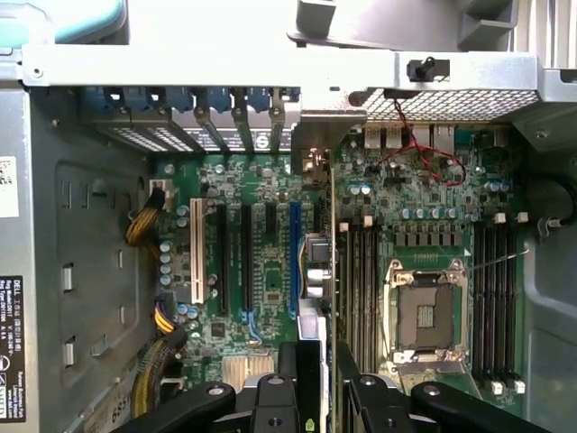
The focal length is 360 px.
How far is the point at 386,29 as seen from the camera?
32.0 cm

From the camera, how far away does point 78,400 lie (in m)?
0.19

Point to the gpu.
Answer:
(316,271)

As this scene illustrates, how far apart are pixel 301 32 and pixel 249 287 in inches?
9.06

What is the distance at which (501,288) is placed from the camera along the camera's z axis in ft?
1.02

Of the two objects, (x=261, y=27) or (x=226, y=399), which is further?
(x=261, y=27)

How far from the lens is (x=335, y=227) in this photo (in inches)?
11.83

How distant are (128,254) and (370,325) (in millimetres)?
206

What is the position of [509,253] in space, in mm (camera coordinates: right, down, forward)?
(196, 29, 311)

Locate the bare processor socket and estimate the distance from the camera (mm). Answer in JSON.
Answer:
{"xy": [425, 310], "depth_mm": 312}

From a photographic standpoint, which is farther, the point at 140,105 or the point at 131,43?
the point at 131,43

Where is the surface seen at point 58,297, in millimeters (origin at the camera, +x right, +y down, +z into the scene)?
(-111, 37, 169)

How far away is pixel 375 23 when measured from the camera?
31.9 centimetres

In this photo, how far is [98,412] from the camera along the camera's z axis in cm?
20.9

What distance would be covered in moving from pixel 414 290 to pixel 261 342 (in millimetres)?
140

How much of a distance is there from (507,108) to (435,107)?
0.153 ft

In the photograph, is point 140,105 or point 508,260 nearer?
point 140,105

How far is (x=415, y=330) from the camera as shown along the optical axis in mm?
310

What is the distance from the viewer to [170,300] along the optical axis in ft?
0.98
